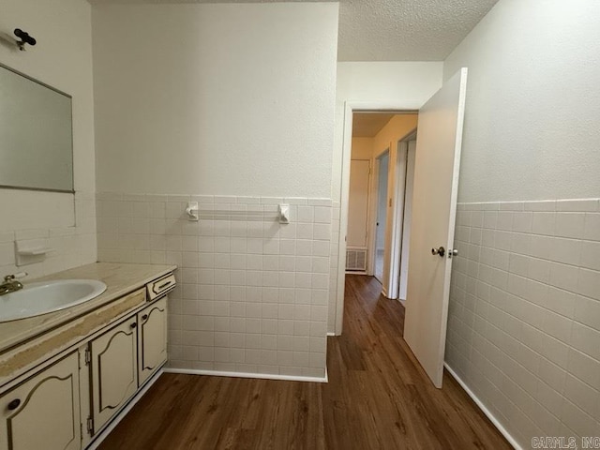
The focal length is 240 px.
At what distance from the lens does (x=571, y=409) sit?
40.0 inches

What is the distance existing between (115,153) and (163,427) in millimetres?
1738

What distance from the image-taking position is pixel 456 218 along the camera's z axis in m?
1.86

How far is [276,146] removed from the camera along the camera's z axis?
5.33 ft

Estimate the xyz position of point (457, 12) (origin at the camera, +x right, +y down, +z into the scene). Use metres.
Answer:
(1.05, -1.41, 1.60)

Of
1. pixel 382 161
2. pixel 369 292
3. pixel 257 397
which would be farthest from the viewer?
pixel 382 161

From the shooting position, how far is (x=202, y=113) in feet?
5.34

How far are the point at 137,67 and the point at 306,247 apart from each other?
168 centimetres

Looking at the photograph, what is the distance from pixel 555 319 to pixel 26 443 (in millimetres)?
2164

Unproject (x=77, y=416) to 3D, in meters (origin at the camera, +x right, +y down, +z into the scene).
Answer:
(-0.97, 0.84, 1.05)

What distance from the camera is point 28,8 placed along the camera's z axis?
1.29 metres

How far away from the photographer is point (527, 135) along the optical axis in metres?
1.28

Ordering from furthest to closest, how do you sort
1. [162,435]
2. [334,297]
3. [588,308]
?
[334,297], [162,435], [588,308]

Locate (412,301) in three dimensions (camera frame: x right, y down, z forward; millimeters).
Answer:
(989, 669, 2105)

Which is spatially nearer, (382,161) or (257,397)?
(257,397)

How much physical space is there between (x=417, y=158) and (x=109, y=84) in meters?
2.42

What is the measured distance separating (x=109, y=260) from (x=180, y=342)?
0.78m

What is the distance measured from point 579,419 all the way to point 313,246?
1.41 m

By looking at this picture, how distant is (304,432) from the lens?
132 cm

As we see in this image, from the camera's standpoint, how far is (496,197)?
1476 mm

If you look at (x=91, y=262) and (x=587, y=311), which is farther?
(x=91, y=262)

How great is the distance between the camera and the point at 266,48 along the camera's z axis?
1583 mm

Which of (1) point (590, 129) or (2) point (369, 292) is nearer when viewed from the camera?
(1) point (590, 129)
